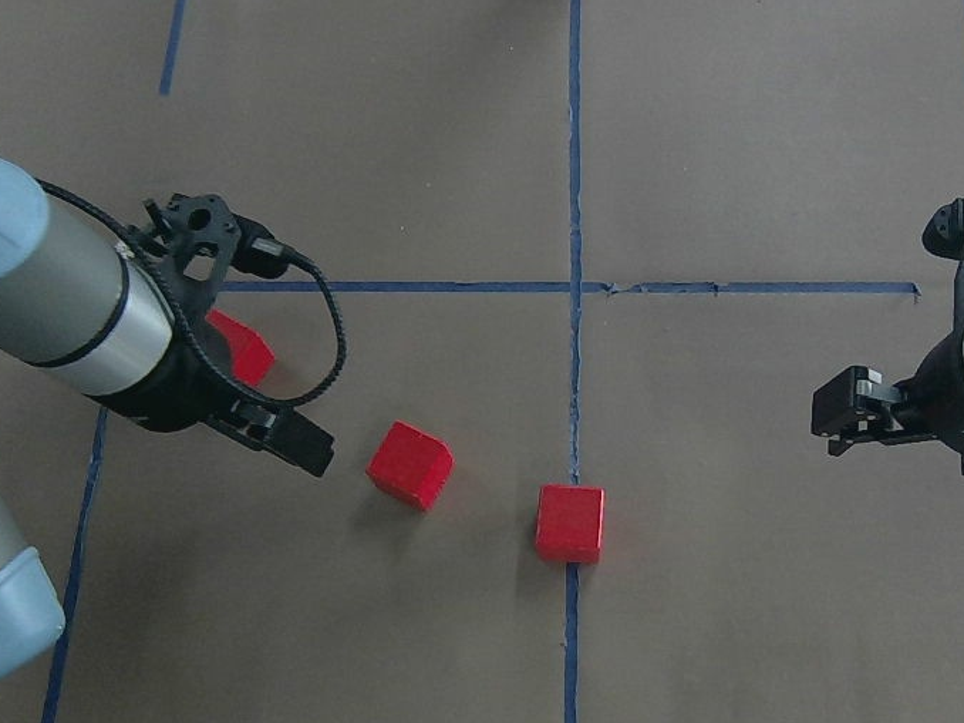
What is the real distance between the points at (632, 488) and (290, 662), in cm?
30.5
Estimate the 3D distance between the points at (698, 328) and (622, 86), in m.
0.270
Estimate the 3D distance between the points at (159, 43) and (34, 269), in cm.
63.2
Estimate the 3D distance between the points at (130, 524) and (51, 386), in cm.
14.8
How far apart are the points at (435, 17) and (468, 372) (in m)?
0.388
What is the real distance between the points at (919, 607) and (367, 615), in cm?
44.2
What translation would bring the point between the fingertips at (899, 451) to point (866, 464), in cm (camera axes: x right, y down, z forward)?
2.4, 1.9, 17.2
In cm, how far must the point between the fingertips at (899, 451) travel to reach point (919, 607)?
19.1
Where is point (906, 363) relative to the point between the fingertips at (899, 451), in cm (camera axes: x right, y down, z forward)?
6.8, -6.8, 20.2
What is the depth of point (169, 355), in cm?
55.1
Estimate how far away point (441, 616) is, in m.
0.792
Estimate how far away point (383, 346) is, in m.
0.878
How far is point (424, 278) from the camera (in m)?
0.900
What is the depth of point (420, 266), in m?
0.902
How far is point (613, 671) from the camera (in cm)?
78.1
